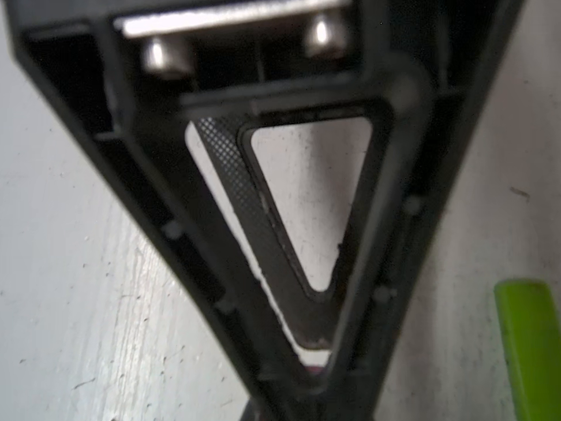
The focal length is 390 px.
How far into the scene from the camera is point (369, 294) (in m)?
0.06

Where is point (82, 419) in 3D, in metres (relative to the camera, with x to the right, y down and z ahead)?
(-0.072, 0.071, 0.150)

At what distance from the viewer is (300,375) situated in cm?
7.1

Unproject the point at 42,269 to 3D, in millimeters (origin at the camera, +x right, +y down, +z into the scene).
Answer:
(-97, 22, 169)

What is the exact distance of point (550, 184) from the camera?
0.16 meters

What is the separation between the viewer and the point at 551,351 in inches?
5.18

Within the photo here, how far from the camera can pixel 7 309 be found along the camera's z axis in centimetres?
16.5

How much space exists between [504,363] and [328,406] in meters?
0.10

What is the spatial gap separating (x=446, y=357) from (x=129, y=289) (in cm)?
12.5

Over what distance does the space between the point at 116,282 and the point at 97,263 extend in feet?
0.04

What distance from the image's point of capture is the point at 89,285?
0.16m

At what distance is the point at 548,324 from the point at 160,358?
14.2 centimetres

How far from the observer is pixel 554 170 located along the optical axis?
0.16 metres

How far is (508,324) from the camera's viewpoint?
0.14 m

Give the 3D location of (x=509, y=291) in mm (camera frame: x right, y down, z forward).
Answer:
(85, 28, 140)

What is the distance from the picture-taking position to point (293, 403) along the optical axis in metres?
0.07
